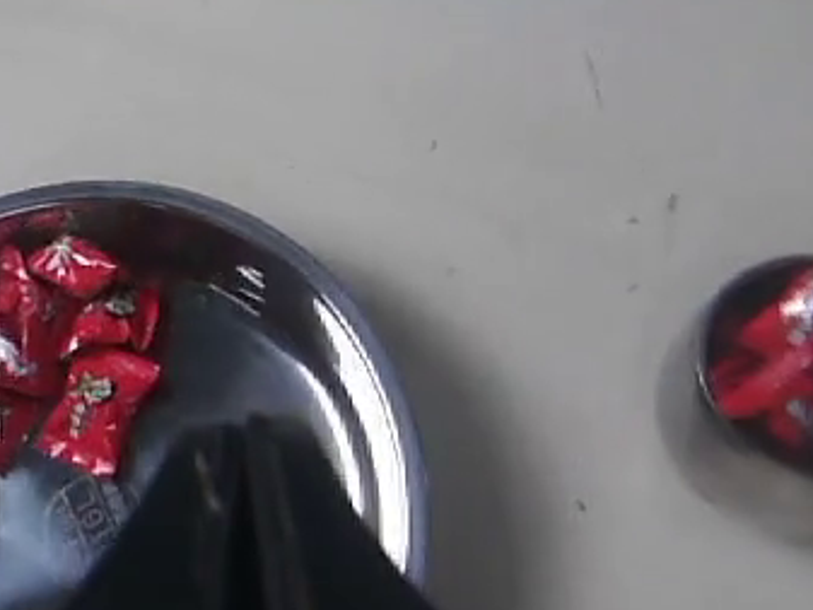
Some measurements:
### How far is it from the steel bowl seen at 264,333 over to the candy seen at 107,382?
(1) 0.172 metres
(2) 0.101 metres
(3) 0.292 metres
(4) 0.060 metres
(4) 0.060 metres

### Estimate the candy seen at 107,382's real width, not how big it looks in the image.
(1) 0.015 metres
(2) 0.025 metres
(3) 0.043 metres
(2) 0.025 metres

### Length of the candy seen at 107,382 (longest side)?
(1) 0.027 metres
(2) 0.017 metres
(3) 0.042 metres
(3) 0.042 metres

